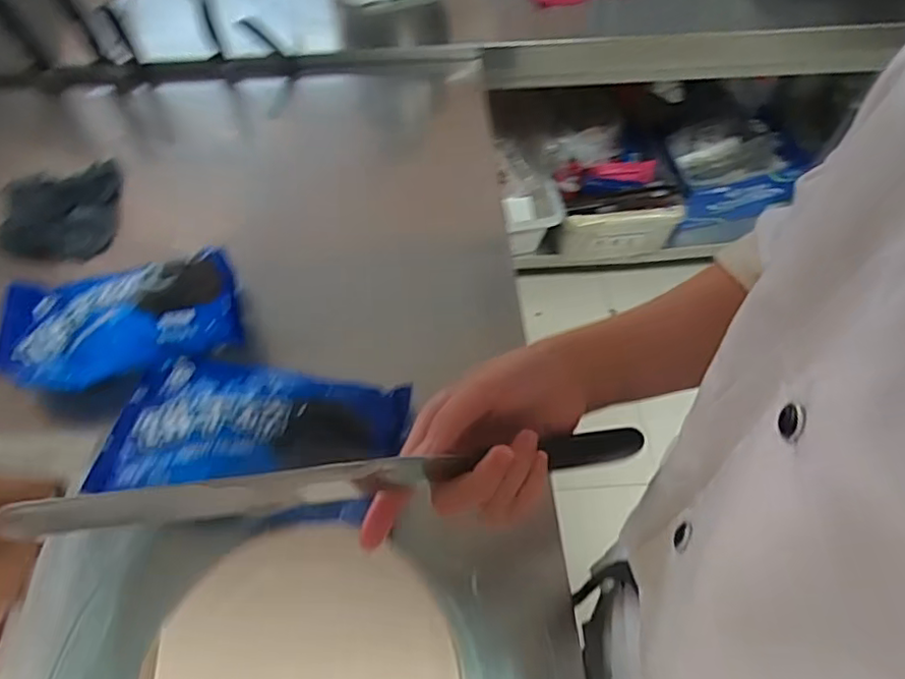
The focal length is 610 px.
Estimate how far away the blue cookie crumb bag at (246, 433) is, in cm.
53.9
